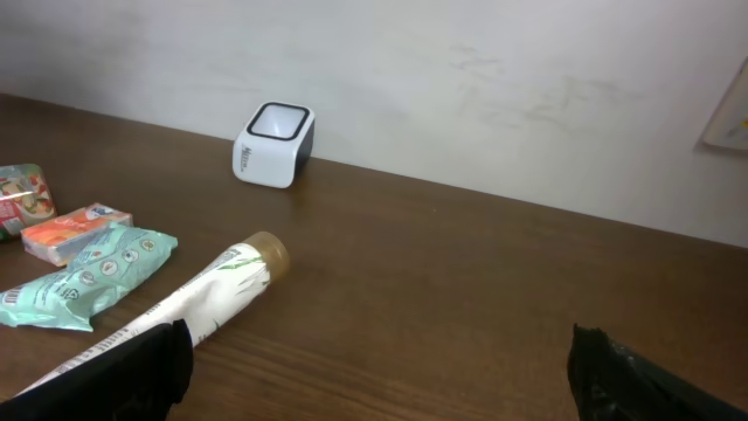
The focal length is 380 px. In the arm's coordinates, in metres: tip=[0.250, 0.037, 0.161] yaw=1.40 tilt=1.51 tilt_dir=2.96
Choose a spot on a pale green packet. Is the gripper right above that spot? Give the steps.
Pale green packet: pixel (55, 302)
Where the gripper would land: below the image
Gap right in the image ~ -0.188 m
Gap up in the image ~ 0.114 m
Image right, in the arm's axes = (cos(yaw), sin(yaw)) = (cos(1.40), sin(1.40)) = (0.170, 0.985)
Image up, in the arm's axes = (-sin(yaw), cos(yaw)) = (-0.985, 0.170)
Move = gap right * image right + gap up * image up = -0.188 * (0.170, 0.985) + 0.114 * (-0.985, 0.170) = (-0.144, -0.166) m
Target = tip + move = (0.250, 0.037) + (-0.144, -0.166) = (0.106, -0.129) m
Length of the move = sqrt((-0.144)**2 + (-0.166)**2) = 0.220 m
Lined up (within 0.02 m)? 0.220 >= 0.02, so no
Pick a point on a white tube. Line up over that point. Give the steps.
White tube: pixel (216, 294)
Where the gripper would land: below the image
Gap right in the image ~ -0.103 m
Gap up in the image ~ 0.155 m
Image right, in the arm's axes = (cos(yaw), sin(yaw)) = (cos(1.40), sin(1.40)) = (0.170, 0.985)
Image up, in the arm's axes = (-sin(yaw), cos(yaw)) = (-0.985, 0.170)
Move = gap right * image right + gap up * image up = -0.103 * (0.170, 0.985) + 0.155 * (-0.985, 0.170) = (-0.170, -0.075) m
Target = tip + move = (0.250, 0.037) + (-0.170, -0.075) = (0.080, -0.038) m
Length of the move = sqrt((-0.170)**2 + (-0.075)**2) = 0.186 m
Lined up to begin with (within 0.02 m)? 0.186 >= 0.02, so no
